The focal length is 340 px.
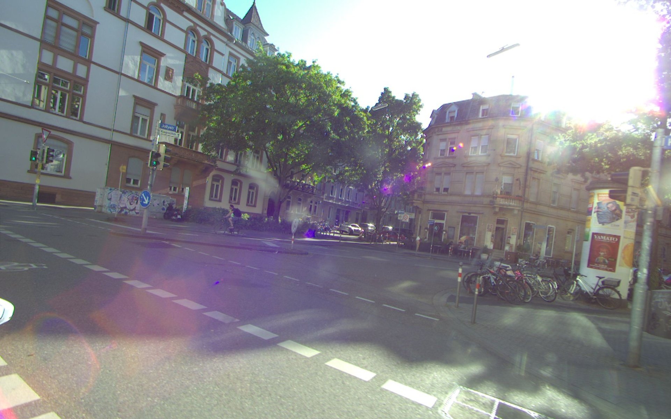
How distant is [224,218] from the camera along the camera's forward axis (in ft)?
81.6

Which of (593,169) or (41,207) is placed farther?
(41,207)

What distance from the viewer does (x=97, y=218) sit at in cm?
1884

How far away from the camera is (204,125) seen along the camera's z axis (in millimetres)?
27173

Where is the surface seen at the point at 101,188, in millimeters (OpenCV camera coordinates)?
(-17106, -2123, 25060)

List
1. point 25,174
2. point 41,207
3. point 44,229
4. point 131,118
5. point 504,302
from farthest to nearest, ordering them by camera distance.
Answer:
point 131,118 → point 25,174 → point 41,207 → point 44,229 → point 504,302

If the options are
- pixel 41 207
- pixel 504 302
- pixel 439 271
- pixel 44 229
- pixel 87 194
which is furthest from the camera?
pixel 87 194

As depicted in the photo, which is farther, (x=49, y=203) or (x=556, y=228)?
(x=556, y=228)

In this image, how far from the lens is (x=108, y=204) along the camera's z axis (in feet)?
70.8

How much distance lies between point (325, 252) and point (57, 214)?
545 inches

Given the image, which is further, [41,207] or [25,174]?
[25,174]

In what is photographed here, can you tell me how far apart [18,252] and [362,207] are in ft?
176

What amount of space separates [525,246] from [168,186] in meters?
30.7

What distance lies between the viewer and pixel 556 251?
3249 centimetres

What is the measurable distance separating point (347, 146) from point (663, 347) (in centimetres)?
2087

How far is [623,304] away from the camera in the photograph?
1155 centimetres

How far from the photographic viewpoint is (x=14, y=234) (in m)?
9.09

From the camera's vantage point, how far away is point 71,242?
364 inches

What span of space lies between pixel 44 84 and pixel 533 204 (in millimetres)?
37903

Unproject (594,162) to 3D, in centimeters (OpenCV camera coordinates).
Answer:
(1376, -287, 1841)

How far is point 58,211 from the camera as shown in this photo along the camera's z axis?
19.3 meters

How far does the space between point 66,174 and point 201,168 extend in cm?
990

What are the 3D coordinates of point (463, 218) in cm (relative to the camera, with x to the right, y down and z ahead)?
(1260, -8, 3421)
